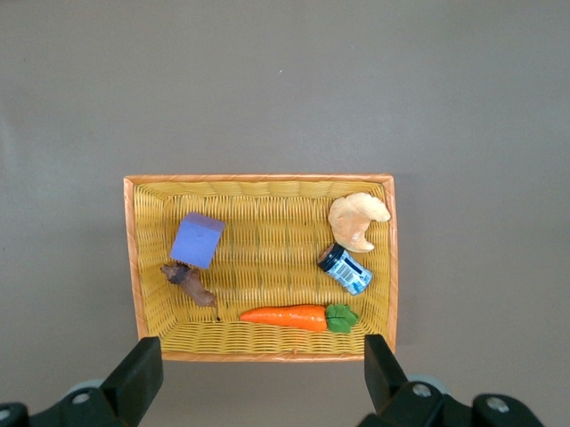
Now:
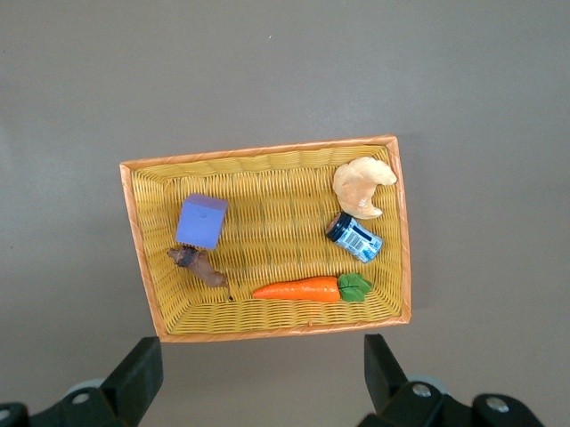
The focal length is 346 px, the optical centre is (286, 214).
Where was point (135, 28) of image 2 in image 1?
[154, 50]
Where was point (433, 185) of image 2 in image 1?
[424, 225]
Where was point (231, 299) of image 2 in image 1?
[218, 320]
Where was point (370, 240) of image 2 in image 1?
[360, 273]
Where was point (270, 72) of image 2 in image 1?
[278, 104]
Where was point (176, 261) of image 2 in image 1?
[168, 278]
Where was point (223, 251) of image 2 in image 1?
[216, 271]
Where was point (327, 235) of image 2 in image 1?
[319, 264]
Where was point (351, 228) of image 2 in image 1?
[343, 259]
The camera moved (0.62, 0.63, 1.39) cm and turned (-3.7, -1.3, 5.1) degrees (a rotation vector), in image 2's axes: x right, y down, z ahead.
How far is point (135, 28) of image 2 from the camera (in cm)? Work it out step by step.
Same point in image 1: (154, 50)
Lens distortion: small
Corrected for the turn = (154, 50) rotated by (3.7, 1.3, -5.1) degrees = (143, 36)
Disparity in x = 143 − 135 = 8 px, too small to triangulate
Depth ≈ 52.0 cm
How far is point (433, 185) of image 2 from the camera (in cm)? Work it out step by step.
Same point in image 1: (424, 225)
Lens distortion: small
Corrected for the turn = (424, 225) rotated by (3.7, 1.3, -5.1) degrees = (433, 190)
Disparity in y = 190 − 185 = 5 px, too small to triangulate
Depth ≈ 54.9 cm
